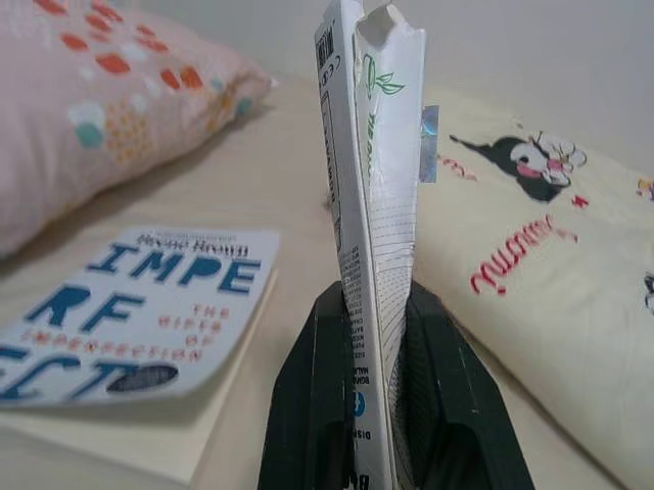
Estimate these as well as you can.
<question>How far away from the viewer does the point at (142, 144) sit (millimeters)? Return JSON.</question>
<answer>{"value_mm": 385}</answer>
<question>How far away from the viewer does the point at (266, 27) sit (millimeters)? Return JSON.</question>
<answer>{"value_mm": 834}</answer>
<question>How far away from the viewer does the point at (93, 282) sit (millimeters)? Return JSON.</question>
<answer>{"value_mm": 289}</answer>
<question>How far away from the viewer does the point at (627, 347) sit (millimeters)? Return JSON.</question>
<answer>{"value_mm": 295}</answer>
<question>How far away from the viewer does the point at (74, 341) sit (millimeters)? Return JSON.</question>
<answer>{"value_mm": 241}</answer>
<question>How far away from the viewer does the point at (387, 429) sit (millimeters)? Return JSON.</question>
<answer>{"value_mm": 74}</answer>
